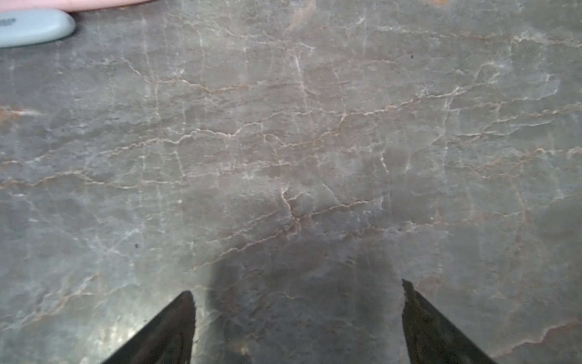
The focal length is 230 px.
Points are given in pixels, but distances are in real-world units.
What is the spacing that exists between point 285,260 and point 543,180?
5.49 inches

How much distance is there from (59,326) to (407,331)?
0.151m

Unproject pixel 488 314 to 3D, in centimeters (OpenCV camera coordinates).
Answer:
(9.5, 5.9, 11.0)

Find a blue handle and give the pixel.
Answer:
[17, 29]

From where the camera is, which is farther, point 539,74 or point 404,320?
point 539,74

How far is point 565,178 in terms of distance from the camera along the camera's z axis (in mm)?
117

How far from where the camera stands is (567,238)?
0.373ft

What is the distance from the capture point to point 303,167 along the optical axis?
116mm

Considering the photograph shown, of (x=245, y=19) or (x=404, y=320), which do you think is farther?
(x=245, y=19)

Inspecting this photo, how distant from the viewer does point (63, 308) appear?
10.9 centimetres

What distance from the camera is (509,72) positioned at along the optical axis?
0.123m

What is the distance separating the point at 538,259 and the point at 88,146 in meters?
0.230

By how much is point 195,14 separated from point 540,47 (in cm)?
19.4

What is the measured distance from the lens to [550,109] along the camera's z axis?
121 mm

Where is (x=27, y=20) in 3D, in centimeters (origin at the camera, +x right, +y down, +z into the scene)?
(-12.9, -7.4, 11.5)

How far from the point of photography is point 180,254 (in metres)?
0.111

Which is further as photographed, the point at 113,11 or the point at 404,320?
the point at 113,11

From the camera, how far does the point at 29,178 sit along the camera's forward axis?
115 mm
